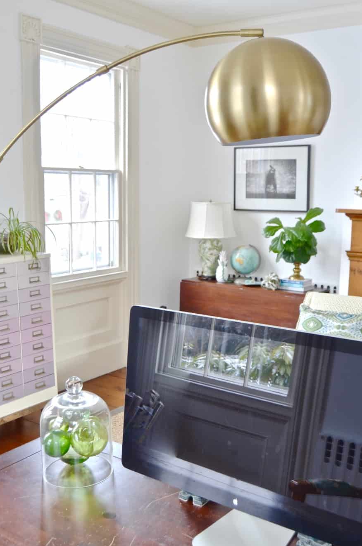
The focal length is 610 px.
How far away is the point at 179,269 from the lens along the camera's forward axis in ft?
17.3

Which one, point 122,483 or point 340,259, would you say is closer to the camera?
point 122,483

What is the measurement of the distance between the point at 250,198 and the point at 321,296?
1597 millimetres

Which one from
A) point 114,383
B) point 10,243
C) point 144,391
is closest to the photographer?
point 144,391

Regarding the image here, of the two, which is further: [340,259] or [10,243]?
[340,259]

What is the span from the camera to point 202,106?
5306 millimetres

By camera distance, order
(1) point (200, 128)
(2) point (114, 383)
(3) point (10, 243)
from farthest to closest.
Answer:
(1) point (200, 128) → (2) point (114, 383) → (3) point (10, 243)

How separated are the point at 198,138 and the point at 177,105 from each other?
372 millimetres

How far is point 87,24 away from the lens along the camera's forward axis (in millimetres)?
4136

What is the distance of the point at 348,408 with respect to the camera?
3.60ft

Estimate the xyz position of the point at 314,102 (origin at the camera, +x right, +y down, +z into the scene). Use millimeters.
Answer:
(257, -327, 1163)

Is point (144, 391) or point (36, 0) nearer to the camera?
point (144, 391)

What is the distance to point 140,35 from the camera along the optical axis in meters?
4.61

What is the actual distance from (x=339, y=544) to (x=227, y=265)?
4.10 m

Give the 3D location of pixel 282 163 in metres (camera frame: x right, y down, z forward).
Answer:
(0.81, -0.87, 4.80)

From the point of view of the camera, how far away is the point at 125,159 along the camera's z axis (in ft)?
14.9

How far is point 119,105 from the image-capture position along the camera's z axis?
4.51 metres

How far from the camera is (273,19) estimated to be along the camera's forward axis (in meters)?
4.66

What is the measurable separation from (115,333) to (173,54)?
232 cm

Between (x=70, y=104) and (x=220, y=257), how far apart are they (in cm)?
169

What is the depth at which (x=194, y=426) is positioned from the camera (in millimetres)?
1294

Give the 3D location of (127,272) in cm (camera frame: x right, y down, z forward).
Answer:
(-41, 0, 470)

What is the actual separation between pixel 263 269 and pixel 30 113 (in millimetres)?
2236
